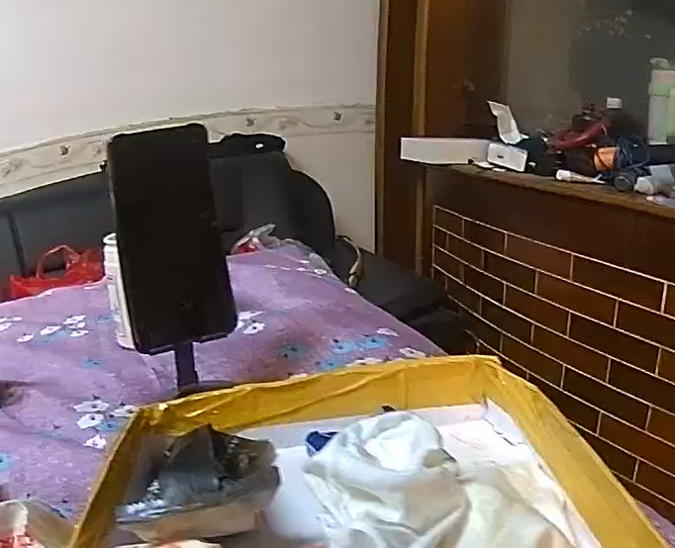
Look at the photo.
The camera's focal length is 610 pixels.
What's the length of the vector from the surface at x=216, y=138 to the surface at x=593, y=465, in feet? Best guess: 6.0 ft.
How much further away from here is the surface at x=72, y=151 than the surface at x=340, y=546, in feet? 5.1 ft, approximately.
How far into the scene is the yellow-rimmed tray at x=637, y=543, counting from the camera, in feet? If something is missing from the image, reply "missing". 0.6 ft.
